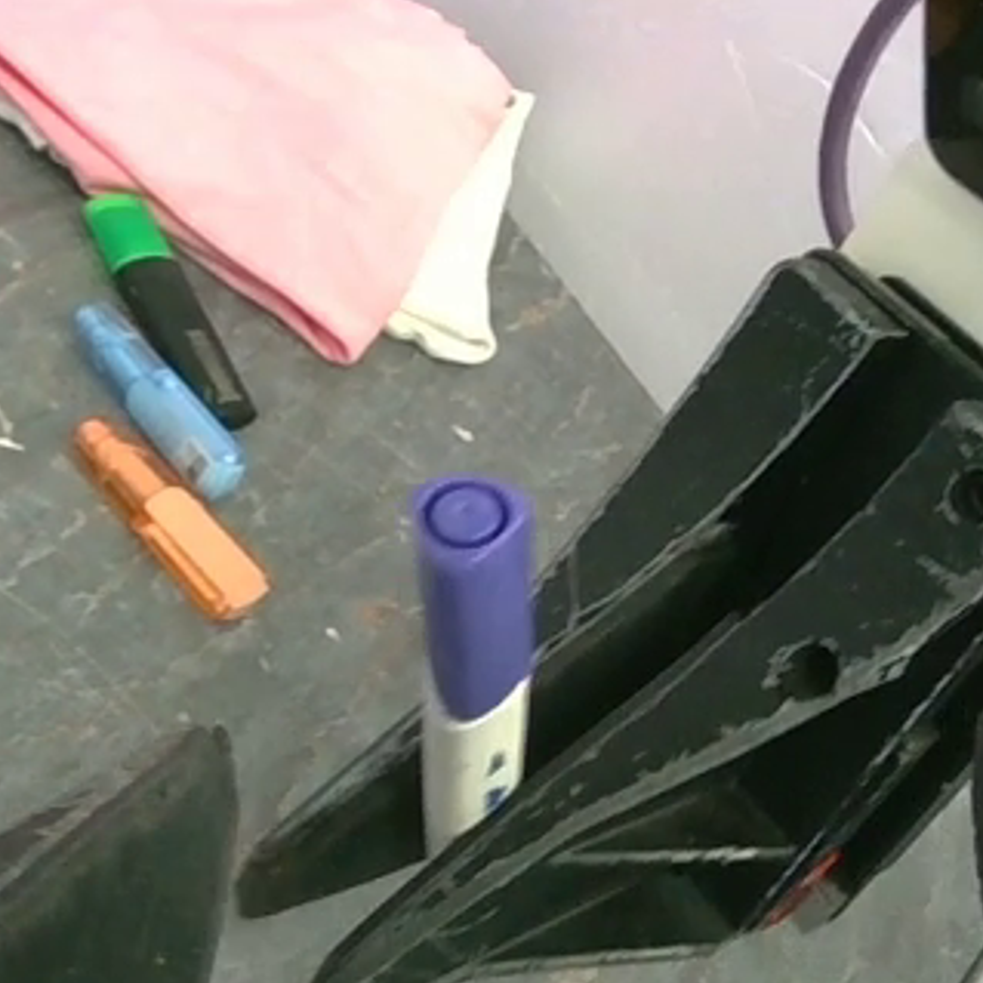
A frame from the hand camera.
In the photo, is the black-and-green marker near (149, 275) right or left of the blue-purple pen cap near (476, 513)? left
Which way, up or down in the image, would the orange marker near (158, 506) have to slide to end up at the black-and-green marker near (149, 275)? up
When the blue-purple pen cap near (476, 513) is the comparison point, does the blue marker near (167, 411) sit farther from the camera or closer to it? farther
